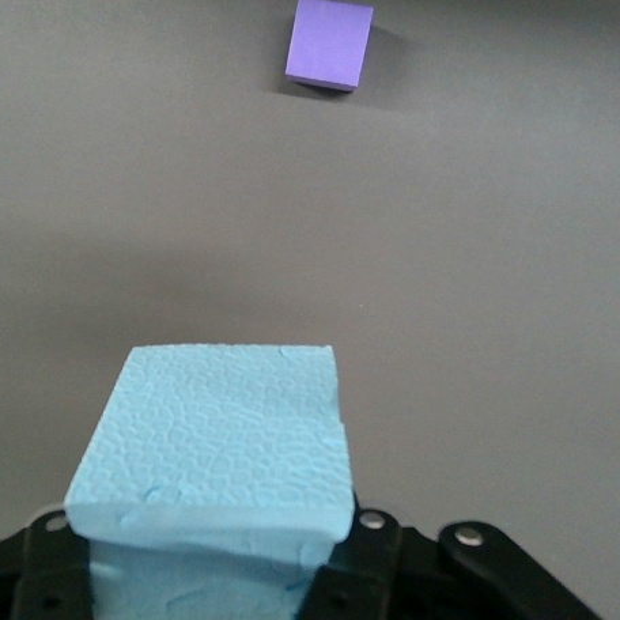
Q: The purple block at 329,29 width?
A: Something like 6.0 centimeters.
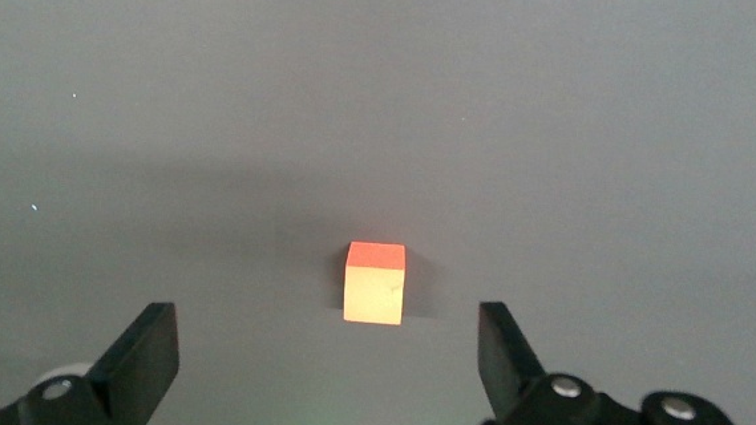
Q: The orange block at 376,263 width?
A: Something like 5.8 centimeters.
